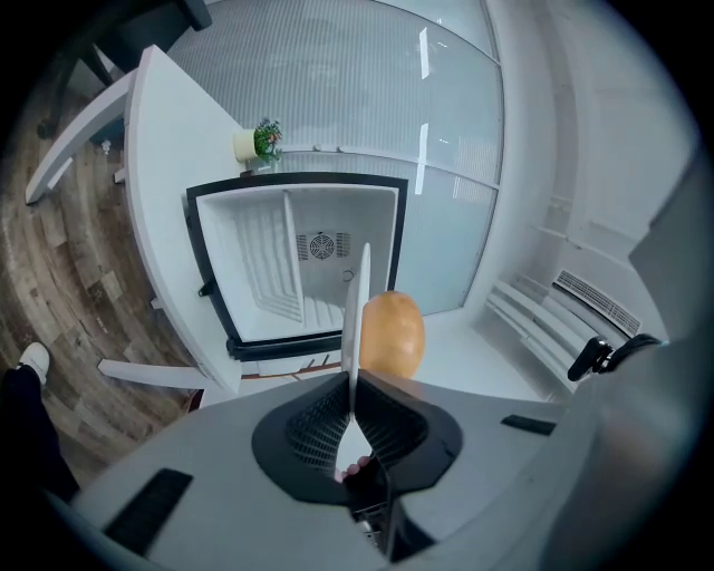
Operator: How far off is point x=434, y=204 from whoever took this picture in centimeters? A rough figure will do.
Robot: 88 cm
Operator: How far off is point x=463, y=387 from whoever took this picture in centimeters? A rough figure will do.
Robot: 103 cm
Operator: How far off is point x=317, y=200 from whoever took this picture in centimeters? A rough figure will do.
Robot: 47 cm
